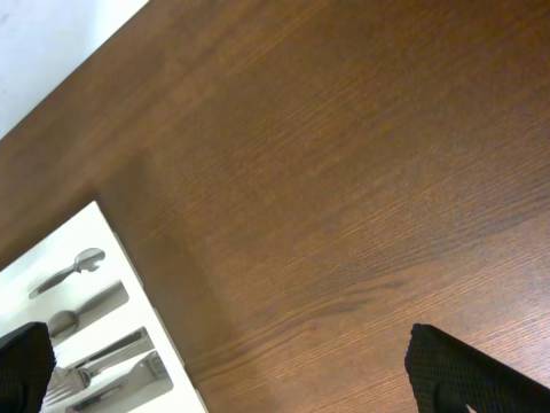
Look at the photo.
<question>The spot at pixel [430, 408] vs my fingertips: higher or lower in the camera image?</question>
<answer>Lower.</answer>
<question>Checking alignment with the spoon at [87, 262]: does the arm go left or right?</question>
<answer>Left!</answer>
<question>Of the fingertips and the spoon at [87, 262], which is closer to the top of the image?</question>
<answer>The spoon at [87, 262].</answer>
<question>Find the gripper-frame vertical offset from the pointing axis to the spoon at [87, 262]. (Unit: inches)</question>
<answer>7.3 in down.</answer>
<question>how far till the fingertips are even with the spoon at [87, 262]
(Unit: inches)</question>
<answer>Approximately 12.6 in.</answer>
